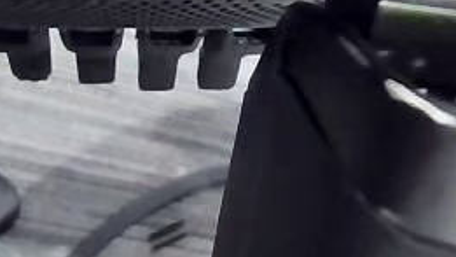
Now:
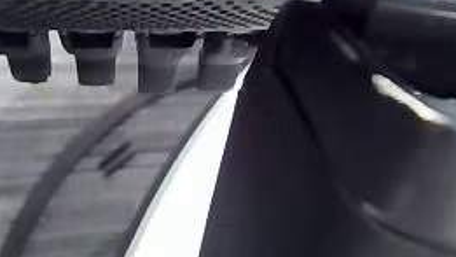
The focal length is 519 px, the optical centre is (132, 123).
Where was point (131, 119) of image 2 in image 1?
[189, 199]
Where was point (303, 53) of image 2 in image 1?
on the gripper
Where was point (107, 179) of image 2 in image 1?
[153, 253]
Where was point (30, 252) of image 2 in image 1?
out of view
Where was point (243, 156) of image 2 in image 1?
on the gripper
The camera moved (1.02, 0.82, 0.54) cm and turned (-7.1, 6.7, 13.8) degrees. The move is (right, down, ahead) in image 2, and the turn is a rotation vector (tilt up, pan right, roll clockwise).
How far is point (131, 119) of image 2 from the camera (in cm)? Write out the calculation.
In image 1: (189, 199)
Lens distortion: small
Corrected for the turn = (189, 199) rotated by (7.1, -6.7, -13.8) degrees = (137, 126)
Parallax in y = 126 - 119 = 7 px, too small to triangulate
Estimated depth ≈ 66.2 cm
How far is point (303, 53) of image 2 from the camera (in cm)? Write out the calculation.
In image 1: it moves with the camera, so can't triangulate
Estimated depth ≈ 6.0 cm
